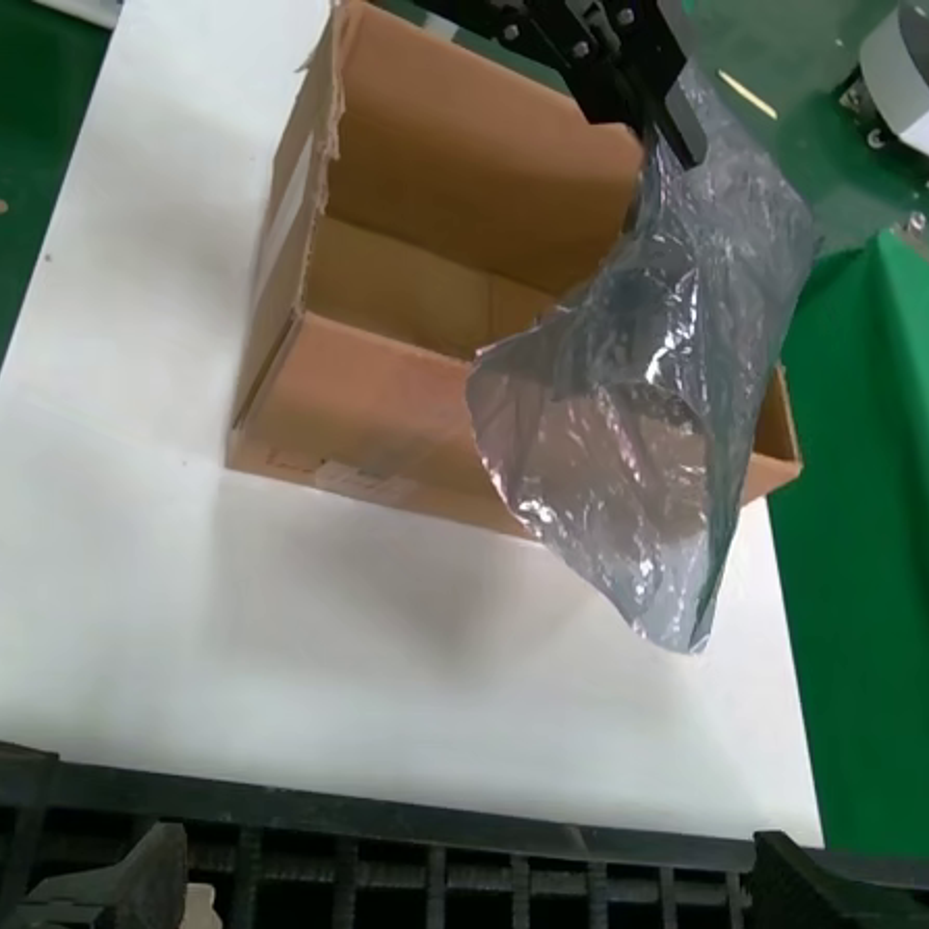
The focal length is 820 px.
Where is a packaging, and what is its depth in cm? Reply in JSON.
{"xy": [445, 198], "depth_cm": 59.0}
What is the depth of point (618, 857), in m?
0.353
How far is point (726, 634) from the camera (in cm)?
62.5
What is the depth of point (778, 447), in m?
0.484
